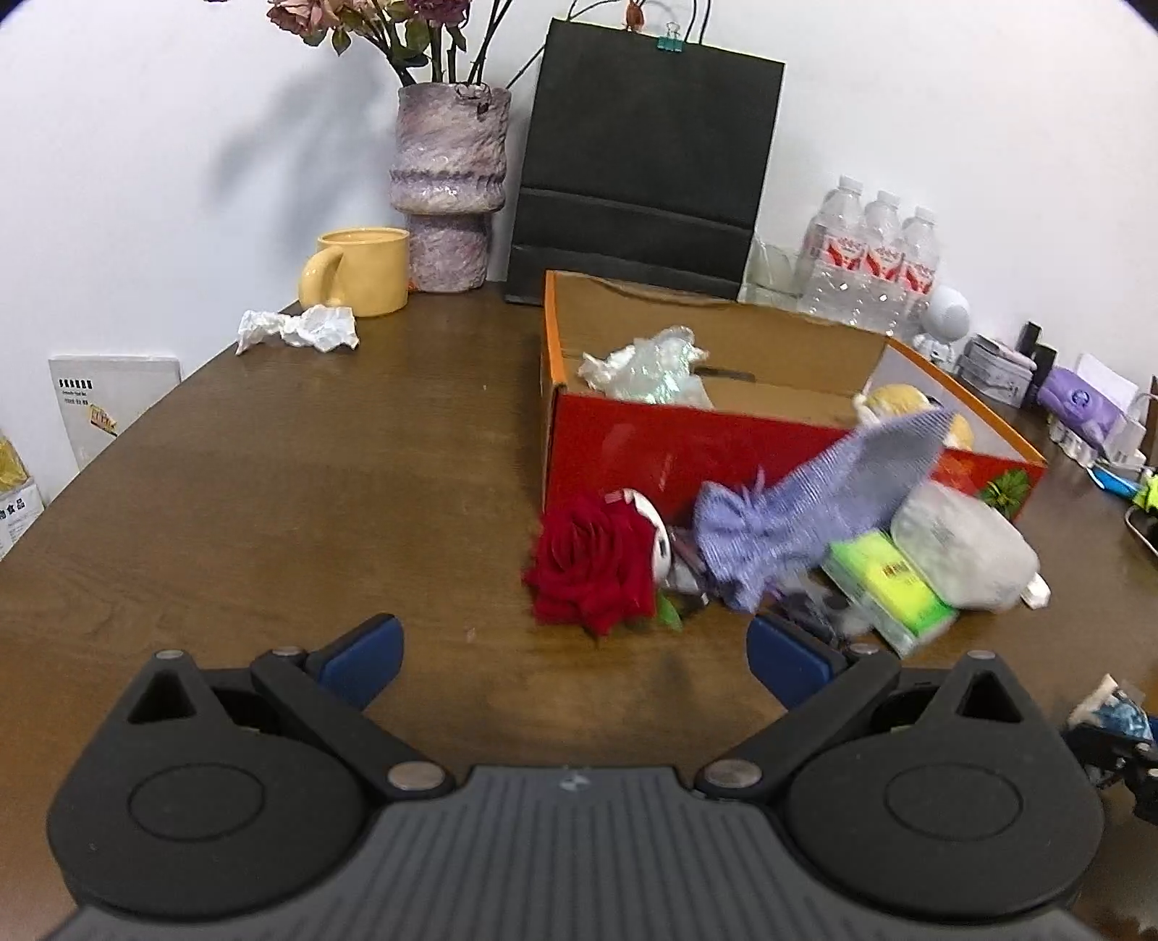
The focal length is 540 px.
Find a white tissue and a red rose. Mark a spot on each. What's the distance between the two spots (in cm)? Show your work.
White tissue: pixel (323, 328), depth ≈ 41.1 cm
Red rose: pixel (588, 576), depth ≈ 19.6 cm
Difference in the image plane ≈ 27.5 cm
Depth difference = 41.1 - 19.6 = 21.5 cm
Distance = sqrt(difference in the image plane^2 + depth difference^2) = sqrt(27.5^2 + 21.5^2) = 34.9 cm
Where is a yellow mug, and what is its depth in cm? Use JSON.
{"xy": [360, 269], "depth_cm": 45.2}
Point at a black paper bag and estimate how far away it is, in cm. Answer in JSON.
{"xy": [645, 164], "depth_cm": 48.8}
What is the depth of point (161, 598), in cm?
18.1
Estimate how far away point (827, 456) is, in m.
0.207
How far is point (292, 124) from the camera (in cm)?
53.1
